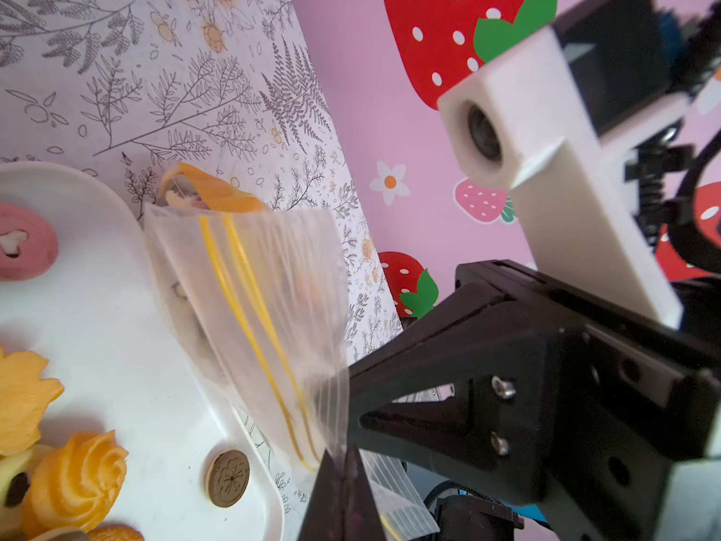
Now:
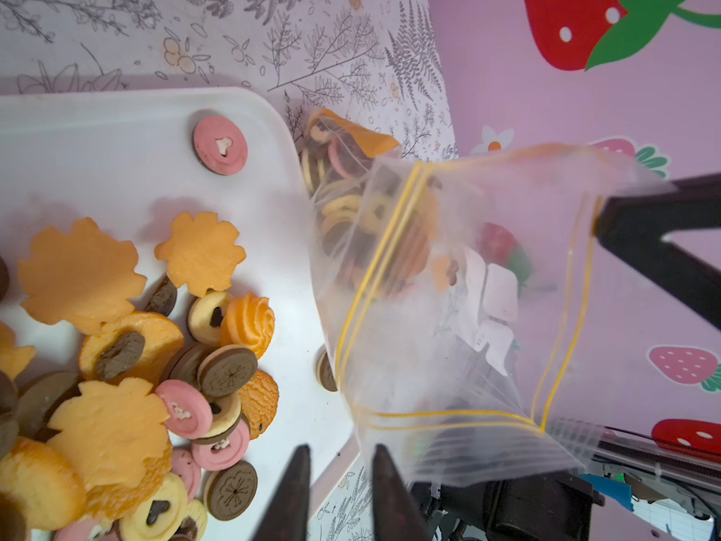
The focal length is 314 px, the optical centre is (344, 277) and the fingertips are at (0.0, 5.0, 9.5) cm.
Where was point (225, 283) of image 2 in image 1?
[27, 439]
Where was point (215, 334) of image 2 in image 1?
[15, 518]
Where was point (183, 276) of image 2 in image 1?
out of view
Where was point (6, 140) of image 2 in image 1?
out of view
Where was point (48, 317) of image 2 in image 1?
out of view
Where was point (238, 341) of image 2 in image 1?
[54, 521]
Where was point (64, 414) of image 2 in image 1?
out of view
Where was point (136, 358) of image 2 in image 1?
out of view
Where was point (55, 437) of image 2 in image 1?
out of view
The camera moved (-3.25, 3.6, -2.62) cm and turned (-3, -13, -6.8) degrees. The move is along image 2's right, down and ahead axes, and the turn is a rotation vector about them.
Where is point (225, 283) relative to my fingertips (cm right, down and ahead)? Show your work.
In image 1: (27, 439)
Lens distortion: small
Without the rotation = (27, 439) rotated by (3, 13, 6.8) degrees = (138, 366)
Parallax in x = 138 − 225 = -87 px
Pixels from centre = 138 − 344 = -206 px
Depth = (focal length × move right − pixels from centre × move ahead) ÷ parallax = (314 × (-3.25) − (-206) × (-2.62)) ÷ (-87) = (-1020.5 − 539.72) ÷ (-87) = -1560.22 ÷ (-87) = 17.9 cm
Right of the camera = (x − centre x) × depth ÷ focal length = (225 − 344) × 17.9 ÷ 314 = -6.8 cm
Down from the camera = (y − centre y) × depth ÷ focal length = (283 − 277) × 17.9 ÷ 314 = 0.3 cm
Offset = (right, down, depth) − fingertips = (-6.8, 0.3, 17.9) − (0.0, 5.0, 9.5) = (-6.8, -4.7, 8.4) cm
Would the fingertips close on that exact spot? no
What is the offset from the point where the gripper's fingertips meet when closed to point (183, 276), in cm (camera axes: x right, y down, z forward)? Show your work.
In image 1: out of view, so can't triangulate
Estimated depth ≈ 16.3 cm
Right of the camera = (x − centre x) × depth ÷ focal length = (183 − 344) × 16.3 ÷ 314 = -8.4 cm
Down from the camera = (y − centre y) × depth ÷ focal length = (276 − 277) × 16.3 ÷ 314 = -0.1 cm
Offset = (right, down, depth) − fingertips = (-8.4, -0.1, 16.3) − (0.0, 5.0, 9.5) = (-8.4, -5.1, 6.8) cm
Would the fingertips close on that exact spot? no
